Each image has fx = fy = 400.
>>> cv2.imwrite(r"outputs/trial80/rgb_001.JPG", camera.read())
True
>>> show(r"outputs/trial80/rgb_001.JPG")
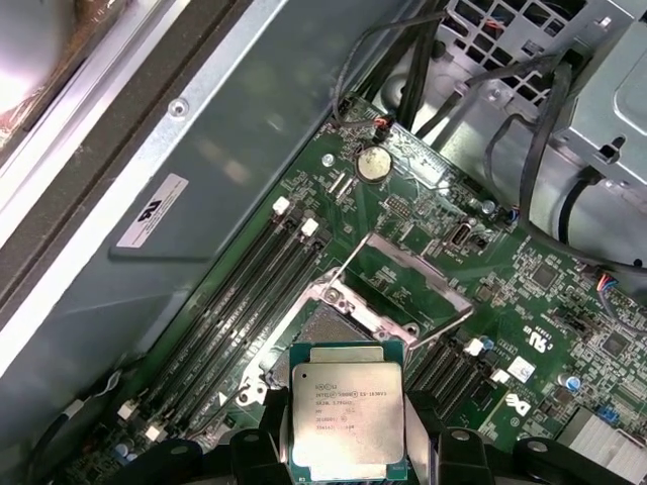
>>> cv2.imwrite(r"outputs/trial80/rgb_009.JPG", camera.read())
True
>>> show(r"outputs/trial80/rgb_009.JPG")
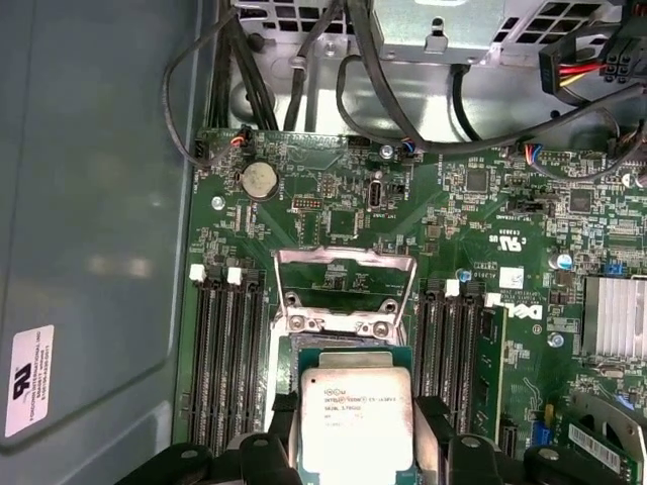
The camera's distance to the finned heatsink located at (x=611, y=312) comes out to 21 cm.
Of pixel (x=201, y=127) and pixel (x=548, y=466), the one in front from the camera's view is pixel (x=548, y=466).
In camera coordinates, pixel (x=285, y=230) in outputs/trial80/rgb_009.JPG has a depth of 23 cm.
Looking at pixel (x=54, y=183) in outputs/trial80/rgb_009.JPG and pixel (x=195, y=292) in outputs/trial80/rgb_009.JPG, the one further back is pixel (x=195, y=292) in outputs/trial80/rgb_009.JPG.
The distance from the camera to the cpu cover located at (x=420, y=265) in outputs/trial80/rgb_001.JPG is 24 cm.
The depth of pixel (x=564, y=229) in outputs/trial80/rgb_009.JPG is 22 cm.
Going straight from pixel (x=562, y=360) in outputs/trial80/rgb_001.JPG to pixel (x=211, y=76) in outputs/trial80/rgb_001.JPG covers 25 cm.
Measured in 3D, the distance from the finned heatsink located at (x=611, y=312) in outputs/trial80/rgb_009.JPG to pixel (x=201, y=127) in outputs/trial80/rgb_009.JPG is 25 cm.
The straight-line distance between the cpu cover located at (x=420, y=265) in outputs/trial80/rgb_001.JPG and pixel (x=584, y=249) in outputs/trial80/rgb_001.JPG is 11 cm.
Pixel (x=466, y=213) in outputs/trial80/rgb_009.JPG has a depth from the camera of 22 cm.
